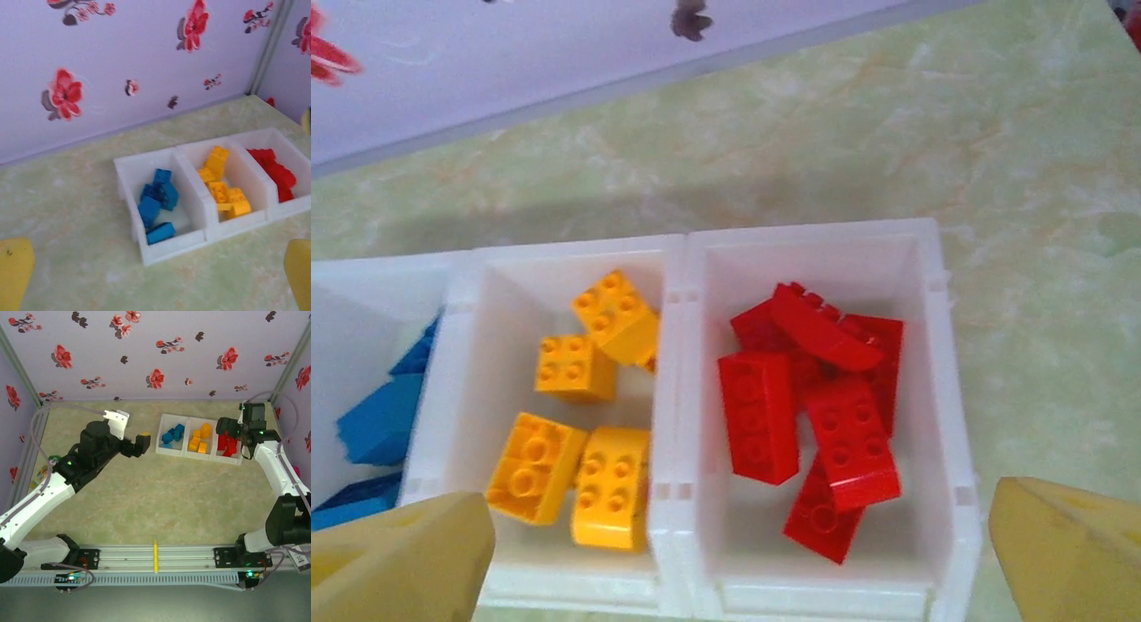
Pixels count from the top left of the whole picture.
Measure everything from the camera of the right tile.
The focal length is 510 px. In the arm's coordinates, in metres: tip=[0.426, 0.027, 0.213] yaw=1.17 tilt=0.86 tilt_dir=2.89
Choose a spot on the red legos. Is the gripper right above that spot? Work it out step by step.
Red legos: pixel (847, 434)
Where the gripper would land: (801, 520)
Gap right in the picture ≈ 0.025 m
Gap up in the picture ≈ 0.038 m
Picture right, in the arm's axes = (cos(yaw), sin(yaw)) = (cos(1.17), sin(1.17)) = (0.390, 0.921)
Picture up, in the arm's axes = (-sin(yaw), cos(yaw)) = (-0.921, 0.390)
Move = gap right * picture right + gap up * picture up = 0.025 * (0.390, 0.921) + 0.038 * (-0.921, 0.390) = (-0.025, 0.038) m
Target = tip + move = (0.426, 0.027) + (-0.025, 0.038) = (0.401, 0.065) m
Distance to move = sqrt((-0.025)^2 + 0.038^2) = 0.045 m
Lined up (within 0.02 m)? 0.045 >= 0.02, so no
